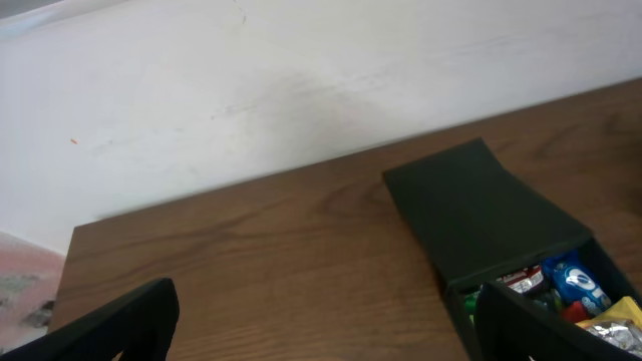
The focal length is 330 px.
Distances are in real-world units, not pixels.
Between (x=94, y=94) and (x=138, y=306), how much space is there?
55.8cm

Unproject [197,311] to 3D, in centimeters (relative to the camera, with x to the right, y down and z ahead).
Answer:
(-21.1, 21.8, 54.1)

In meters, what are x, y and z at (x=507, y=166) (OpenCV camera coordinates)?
(0.327, -0.025, 0.576)

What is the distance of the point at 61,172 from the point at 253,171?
364 millimetres

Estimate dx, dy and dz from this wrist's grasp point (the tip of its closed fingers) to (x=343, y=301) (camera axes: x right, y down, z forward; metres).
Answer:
(0.033, 0.154, 0.412)

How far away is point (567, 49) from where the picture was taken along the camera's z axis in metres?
0.565

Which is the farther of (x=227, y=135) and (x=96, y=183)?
(x=96, y=183)

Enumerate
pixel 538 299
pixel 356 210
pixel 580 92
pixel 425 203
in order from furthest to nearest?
pixel 580 92
pixel 356 210
pixel 425 203
pixel 538 299

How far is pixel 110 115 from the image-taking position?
0.541 metres

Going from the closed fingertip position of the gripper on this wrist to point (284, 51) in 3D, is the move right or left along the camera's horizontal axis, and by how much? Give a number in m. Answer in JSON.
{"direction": "left", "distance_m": 0.058}

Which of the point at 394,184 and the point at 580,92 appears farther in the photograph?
the point at 580,92

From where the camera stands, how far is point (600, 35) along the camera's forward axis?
0.552m

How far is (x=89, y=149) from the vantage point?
1.932ft

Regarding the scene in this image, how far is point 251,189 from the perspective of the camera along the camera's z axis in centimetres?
65.6

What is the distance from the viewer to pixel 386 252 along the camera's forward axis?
0.536 meters

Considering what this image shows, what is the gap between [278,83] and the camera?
1.776 ft

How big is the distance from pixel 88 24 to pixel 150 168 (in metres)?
0.287

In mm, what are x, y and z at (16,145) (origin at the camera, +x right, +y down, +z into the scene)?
(-535, -61, 562)

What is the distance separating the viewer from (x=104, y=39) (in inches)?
17.53

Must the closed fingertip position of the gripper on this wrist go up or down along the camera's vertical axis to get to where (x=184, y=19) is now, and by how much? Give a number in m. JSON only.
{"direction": "up", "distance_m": 0.254}

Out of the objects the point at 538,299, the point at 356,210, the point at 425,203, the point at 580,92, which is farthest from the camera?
the point at 580,92

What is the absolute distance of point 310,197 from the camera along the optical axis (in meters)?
0.619

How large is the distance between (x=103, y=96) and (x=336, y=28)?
0.381 m

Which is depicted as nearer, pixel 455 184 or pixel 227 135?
pixel 455 184

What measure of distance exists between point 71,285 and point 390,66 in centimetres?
71.2

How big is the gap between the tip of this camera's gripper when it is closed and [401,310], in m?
0.438

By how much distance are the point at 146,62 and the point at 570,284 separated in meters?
0.665
